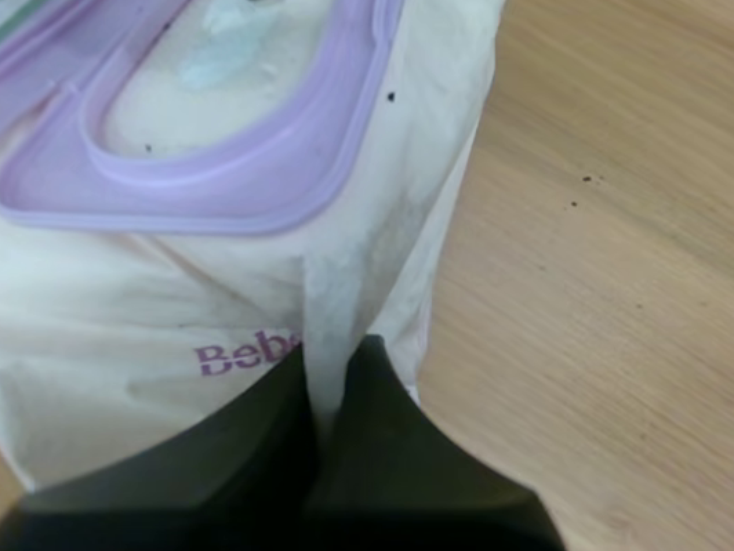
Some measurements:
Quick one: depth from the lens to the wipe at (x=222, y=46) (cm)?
21.0
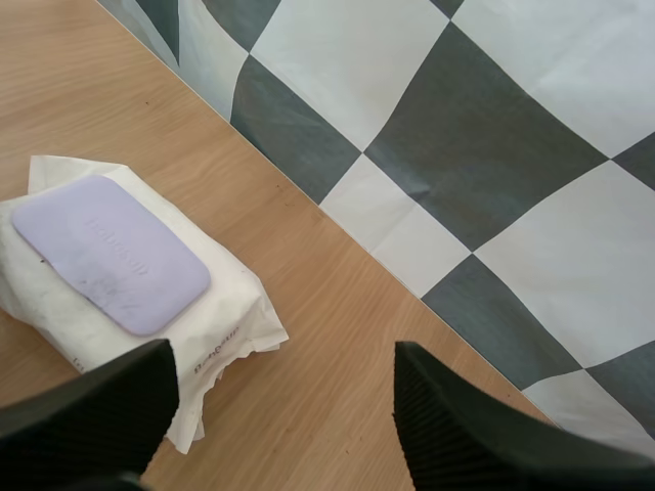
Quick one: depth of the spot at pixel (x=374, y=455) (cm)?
33.1
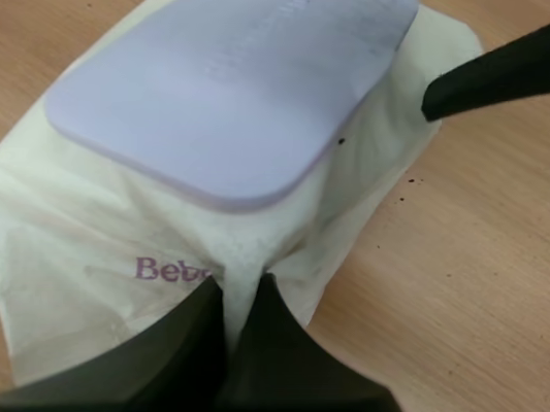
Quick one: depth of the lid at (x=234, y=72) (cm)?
11.4
